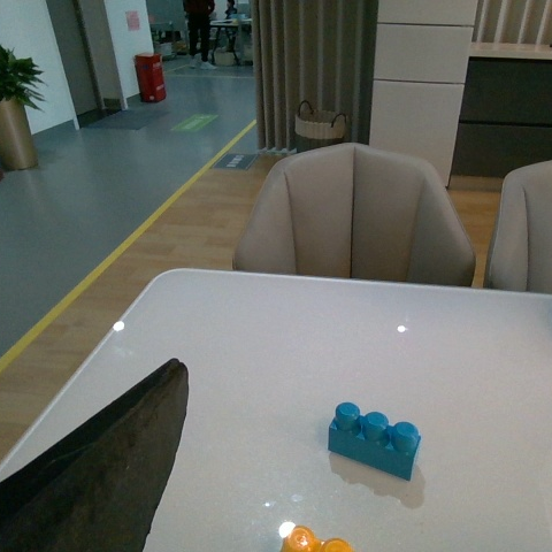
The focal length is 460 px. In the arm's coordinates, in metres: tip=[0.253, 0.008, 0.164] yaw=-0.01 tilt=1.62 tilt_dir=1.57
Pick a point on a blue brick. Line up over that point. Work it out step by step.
Blue brick: at (375, 438)
Going straight down, the gripper lands: below the image
Error right in the image ≈ 0.042 m
Error up in the image ≈ 0.260 m
Image right, in the arm's axes = (cos(yaw), sin(yaw)) = (cos(-0.01), sin(-0.01)) = (1.000, -0.010)
Image up, in the arm's axes = (-sin(yaw), cos(yaw)) = (0.010, 1.000)
Move = error right · image right + error up · image up = 0.042 · (1.000, -0.010) + 0.260 · (0.010, 1.000) = (0.045, 0.260) m
Goal = tip + move = (0.253, 0.008) + (0.045, 0.260) = (0.298, 0.268) m
Length of the move = √(0.045² + 0.260²) = 0.264 m
Already lined up (within 0.02 m)? 0.264 ≥ 0.02, so no
